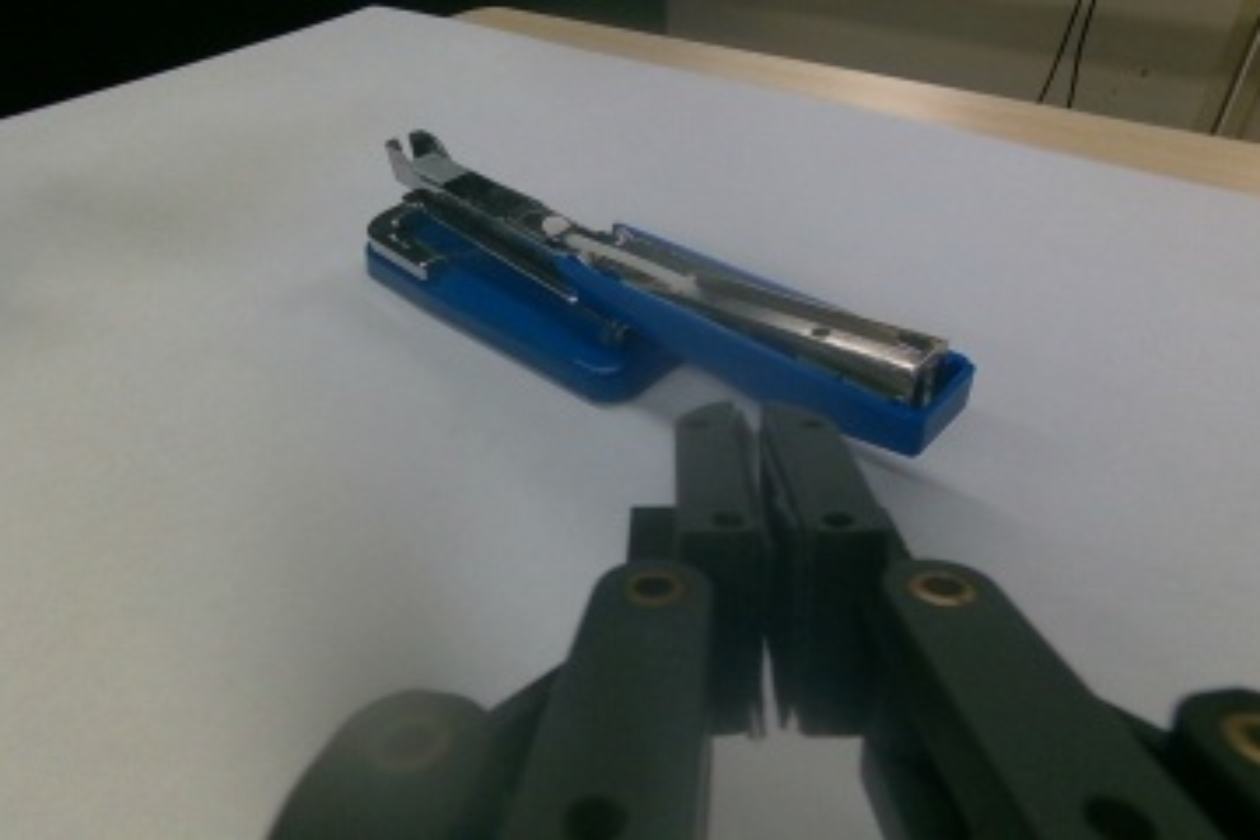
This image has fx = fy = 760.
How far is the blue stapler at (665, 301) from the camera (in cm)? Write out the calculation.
Real span ≈ 4.3 cm
Opposite edges: (628, 395), (686, 249)
Apparent span = √((686 - 628)² + (395 - 249)²) = 157 px
Distance = focal length × real span / apparent span = 760 × 4.3 / 157 = 20.8 cm
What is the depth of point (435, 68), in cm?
44.6
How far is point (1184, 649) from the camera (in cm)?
14.5
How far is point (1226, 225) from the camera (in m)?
0.257
